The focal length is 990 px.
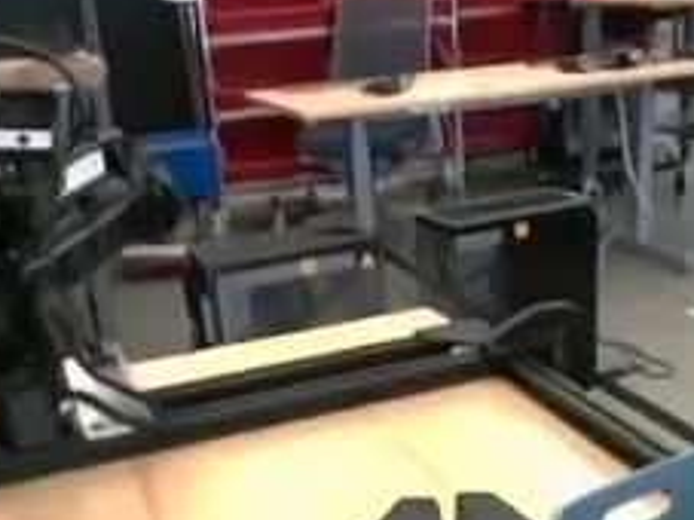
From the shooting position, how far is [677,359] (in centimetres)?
295.2

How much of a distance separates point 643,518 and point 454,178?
410.3 cm

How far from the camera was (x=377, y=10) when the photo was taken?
4.341 meters

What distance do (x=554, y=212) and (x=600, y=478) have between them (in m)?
2.310

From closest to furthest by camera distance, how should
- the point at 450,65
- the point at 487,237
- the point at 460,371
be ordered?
the point at 460,371
the point at 487,237
the point at 450,65

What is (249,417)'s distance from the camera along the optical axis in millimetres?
748

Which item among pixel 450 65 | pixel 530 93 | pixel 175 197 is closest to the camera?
pixel 175 197

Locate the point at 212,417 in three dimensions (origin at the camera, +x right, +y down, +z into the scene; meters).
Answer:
(-0.101, 0.119, 0.738)

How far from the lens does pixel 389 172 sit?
14.814ft

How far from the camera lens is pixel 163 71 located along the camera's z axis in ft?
15.236

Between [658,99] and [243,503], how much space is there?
14.944 feet

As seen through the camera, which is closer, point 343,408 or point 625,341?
point 343,408

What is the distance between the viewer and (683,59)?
402.1cm

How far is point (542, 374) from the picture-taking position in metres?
0.774

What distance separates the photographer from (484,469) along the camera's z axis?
66.1cm

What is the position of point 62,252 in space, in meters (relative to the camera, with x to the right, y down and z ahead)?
(-0.204, -0.004, 0.715)

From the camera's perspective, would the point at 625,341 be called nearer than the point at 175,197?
No

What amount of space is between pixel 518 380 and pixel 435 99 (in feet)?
8.980

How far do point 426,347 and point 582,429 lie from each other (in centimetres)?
18.0

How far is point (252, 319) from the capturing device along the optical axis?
2.563 metres

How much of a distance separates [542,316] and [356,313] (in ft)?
6.450

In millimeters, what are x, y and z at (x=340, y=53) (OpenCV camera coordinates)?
(-26, -864, 4308)
